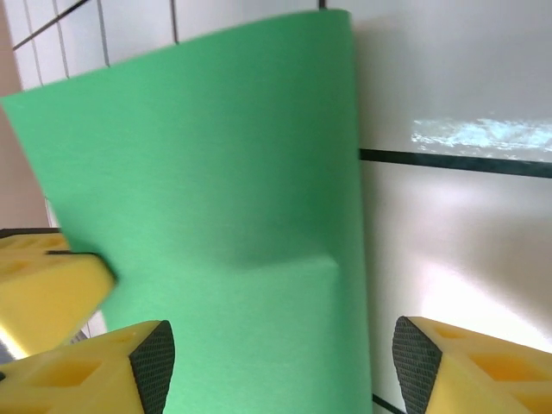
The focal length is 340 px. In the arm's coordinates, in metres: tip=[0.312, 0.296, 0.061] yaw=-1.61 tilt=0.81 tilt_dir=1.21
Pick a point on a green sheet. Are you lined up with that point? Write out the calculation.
Green sheet: pixel (196, 163)
Where the gripper would land if lowered straight down: (352, 294)
Offset right in the image ≈ -0.035 m
Offset up in the image ≈ 0.045 m
Image right, in the arm's axes = (cos(yaw), sin(yaw)) = (cos(-1.61), sin(-1.61)) = (-0.039, -0.999)
Image up, in the arm's axes = (-sin(yaw), cos(yaw)) = (0.999, -0.039)
Move = offset right * image right + offset up * image up = -0.035 * (-0.039, -0.999) + 0.045 * (0.999, -0.039) = (0.046, 0.033) m
New position = tip + move = (0.312, 0.296) + (0.046, 0.033) = (0.358, 0.329) m
Length of the move = sqrt(0.046^2 + 0.033^2) = 0.057 m
Lined up (within 0.02 m)? 0.057 >= 0.02, so no
